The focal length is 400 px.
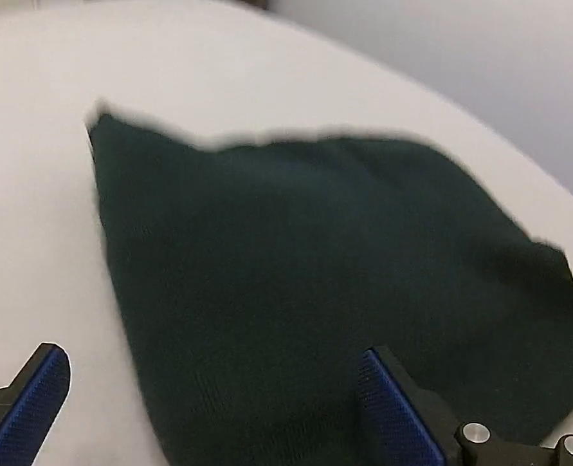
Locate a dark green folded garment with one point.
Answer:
[321,313]

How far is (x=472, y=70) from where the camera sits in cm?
131.2

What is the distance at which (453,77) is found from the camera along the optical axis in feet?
4.597

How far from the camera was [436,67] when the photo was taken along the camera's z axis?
1.454 meters

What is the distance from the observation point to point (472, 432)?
82 millimetres

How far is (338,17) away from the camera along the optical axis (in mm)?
1843

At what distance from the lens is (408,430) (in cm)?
9.2

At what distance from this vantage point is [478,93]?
1.318 meters
